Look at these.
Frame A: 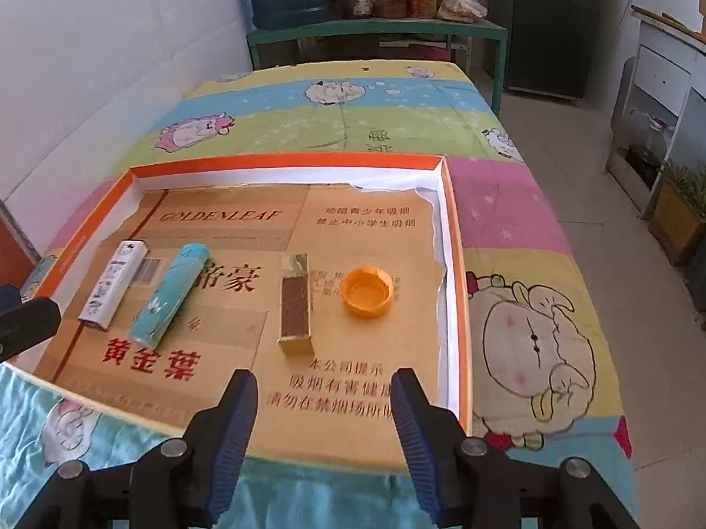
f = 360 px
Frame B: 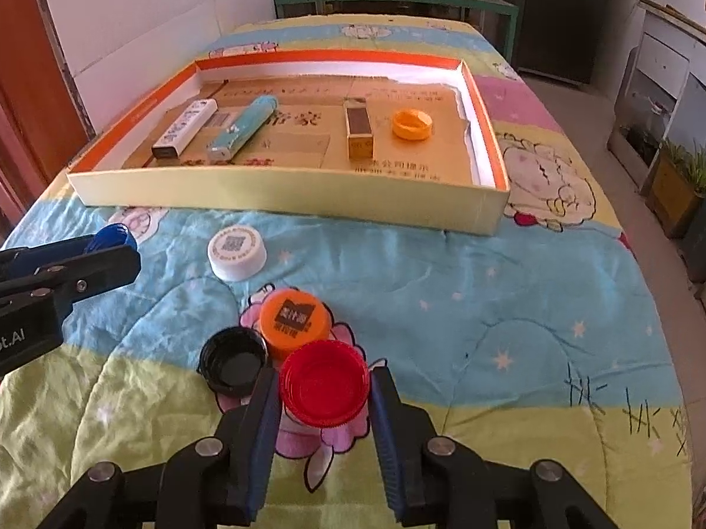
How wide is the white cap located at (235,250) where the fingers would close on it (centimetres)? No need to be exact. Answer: Approximately 3 centimetres.
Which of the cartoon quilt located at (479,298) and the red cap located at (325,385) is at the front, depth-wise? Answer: The red cap.
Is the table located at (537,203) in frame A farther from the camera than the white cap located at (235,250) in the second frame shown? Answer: Yep.
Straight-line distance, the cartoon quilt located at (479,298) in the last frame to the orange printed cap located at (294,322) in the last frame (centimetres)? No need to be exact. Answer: Approximately 9 centimetres.
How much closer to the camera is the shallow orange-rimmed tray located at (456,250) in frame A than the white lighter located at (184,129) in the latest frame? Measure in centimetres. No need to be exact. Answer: 6 centimetres.
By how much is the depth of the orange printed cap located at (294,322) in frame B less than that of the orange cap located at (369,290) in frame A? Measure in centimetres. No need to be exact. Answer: 7 centimetres.
